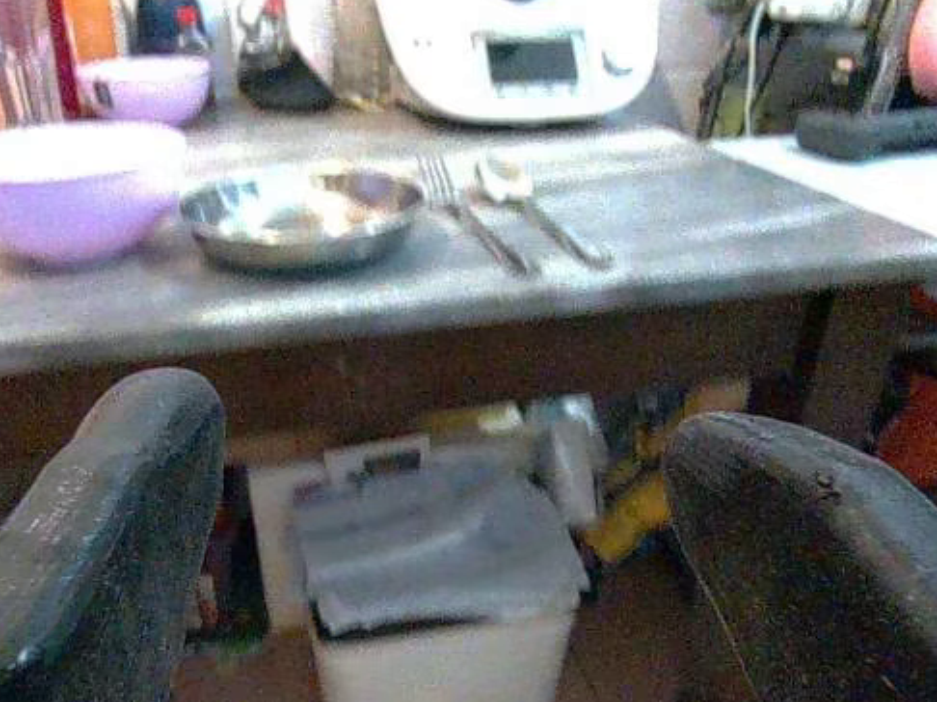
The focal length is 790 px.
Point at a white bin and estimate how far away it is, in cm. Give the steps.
Location: (440, 647)
Endpoints: (323, 695), (560, 670)
Span in the image = √((560 − 323)² + (695 − 670)²) = 238 px
Real span ≈ 29.6 cm
Depth = focal length × real span / span in the image = 790 × 29.6 / 238 = 98.3 cm
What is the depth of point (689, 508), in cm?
10.1
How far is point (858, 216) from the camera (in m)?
0.540
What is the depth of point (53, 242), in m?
0.450
